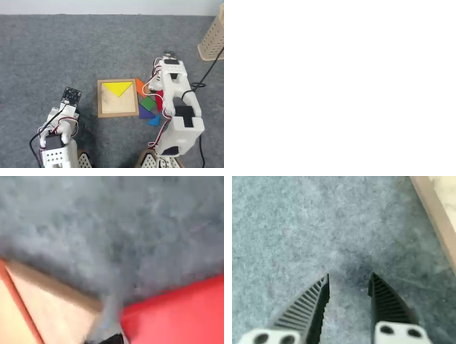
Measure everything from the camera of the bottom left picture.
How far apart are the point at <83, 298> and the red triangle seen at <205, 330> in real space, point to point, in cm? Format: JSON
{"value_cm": 4.6}
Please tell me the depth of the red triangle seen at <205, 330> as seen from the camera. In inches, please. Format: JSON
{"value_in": 4.7}
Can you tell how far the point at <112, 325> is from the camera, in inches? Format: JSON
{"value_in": 5.2}
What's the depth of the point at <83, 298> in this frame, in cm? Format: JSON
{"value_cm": 12.7}
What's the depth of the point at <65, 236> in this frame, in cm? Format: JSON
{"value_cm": 12.1}
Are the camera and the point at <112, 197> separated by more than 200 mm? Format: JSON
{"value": false}
